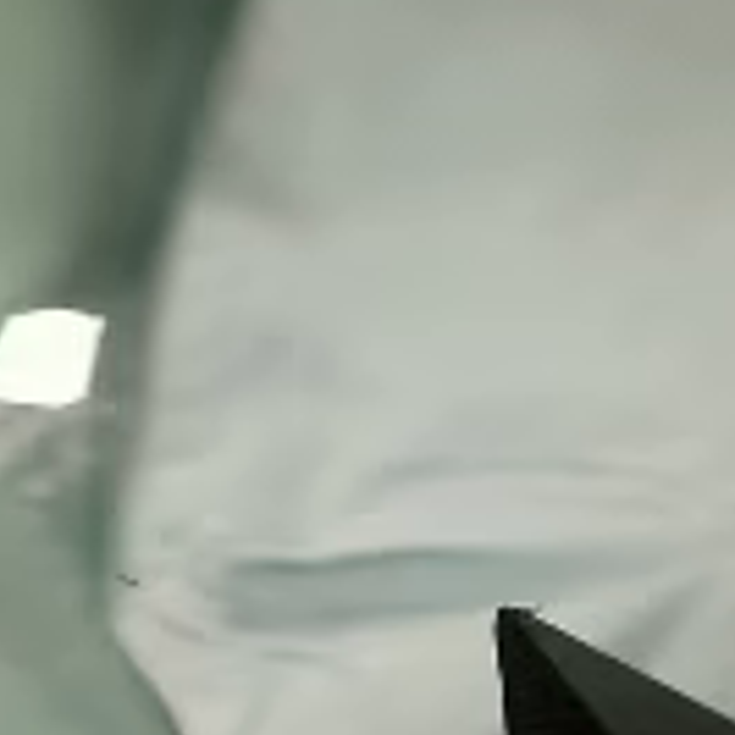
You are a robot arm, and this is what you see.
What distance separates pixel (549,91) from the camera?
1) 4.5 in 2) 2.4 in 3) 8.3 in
3
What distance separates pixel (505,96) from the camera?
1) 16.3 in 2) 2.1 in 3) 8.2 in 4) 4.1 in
3
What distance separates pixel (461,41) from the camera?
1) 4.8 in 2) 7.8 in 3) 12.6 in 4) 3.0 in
2
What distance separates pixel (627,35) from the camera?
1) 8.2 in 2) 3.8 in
1
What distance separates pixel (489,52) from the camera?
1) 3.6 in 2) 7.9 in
2
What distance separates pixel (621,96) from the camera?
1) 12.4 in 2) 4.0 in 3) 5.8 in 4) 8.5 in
4
